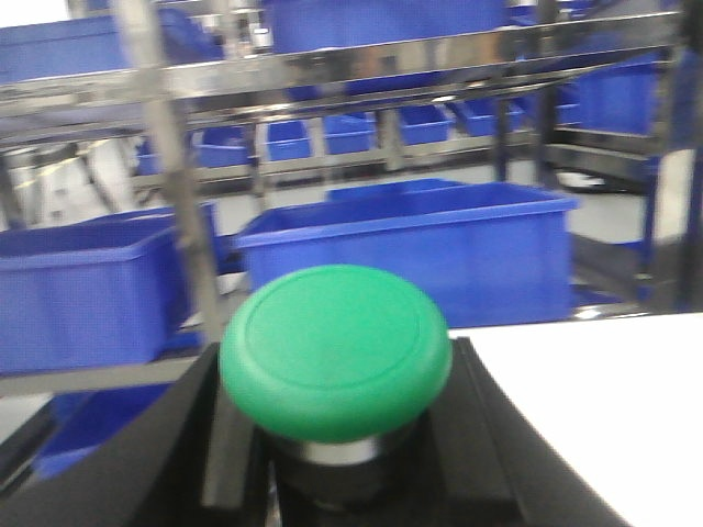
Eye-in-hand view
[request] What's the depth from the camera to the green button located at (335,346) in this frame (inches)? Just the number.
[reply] 3.3
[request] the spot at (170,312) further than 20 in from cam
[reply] yes
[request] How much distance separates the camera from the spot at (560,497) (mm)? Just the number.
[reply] 68
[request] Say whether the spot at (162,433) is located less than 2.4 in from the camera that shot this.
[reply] no
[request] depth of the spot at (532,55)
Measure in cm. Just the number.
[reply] 65.7
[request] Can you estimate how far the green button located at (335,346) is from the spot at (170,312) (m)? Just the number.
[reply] 0.797
